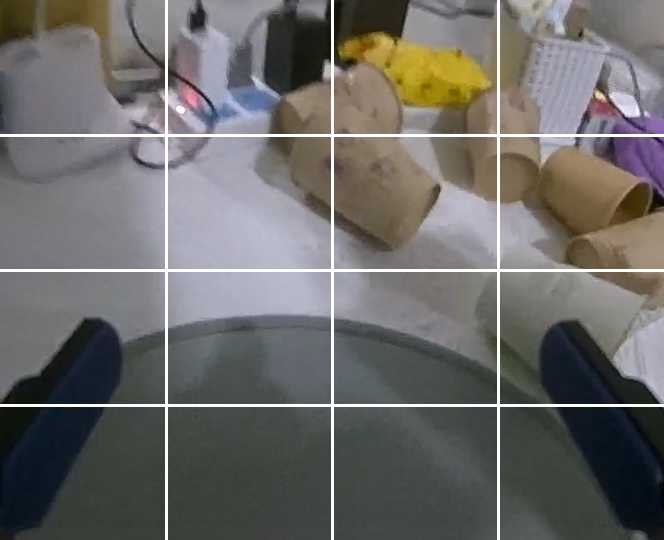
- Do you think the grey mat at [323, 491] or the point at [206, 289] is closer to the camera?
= grey mat at [323, 491]
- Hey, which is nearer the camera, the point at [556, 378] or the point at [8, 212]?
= point at [556, 378]
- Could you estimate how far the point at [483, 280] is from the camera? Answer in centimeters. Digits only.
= 32.6
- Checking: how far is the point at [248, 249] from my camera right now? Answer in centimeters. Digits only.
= 31.1
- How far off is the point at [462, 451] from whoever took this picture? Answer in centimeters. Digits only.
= 23.1
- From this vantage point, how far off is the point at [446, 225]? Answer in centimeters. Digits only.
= 36.2
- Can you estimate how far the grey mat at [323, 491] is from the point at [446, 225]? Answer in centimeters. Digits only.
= 22.0
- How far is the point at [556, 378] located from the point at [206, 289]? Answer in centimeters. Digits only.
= 21.5
